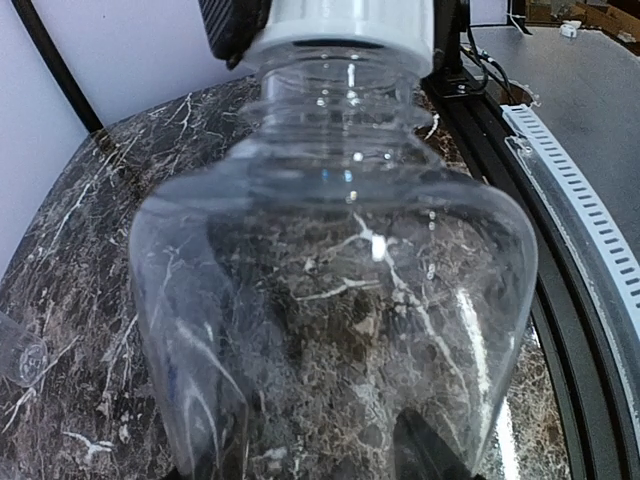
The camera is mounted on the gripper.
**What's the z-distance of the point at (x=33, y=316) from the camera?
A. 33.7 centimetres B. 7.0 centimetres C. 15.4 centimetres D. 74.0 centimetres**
A

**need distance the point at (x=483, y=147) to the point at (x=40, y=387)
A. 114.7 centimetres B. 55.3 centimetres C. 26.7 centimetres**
B

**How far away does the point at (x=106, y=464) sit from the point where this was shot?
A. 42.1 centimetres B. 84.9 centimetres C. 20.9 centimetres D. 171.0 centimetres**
C

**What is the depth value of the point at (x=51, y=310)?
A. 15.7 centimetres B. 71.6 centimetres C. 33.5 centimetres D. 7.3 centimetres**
C

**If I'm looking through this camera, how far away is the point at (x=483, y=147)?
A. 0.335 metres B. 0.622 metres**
A

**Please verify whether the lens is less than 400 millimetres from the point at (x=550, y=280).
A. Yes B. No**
A

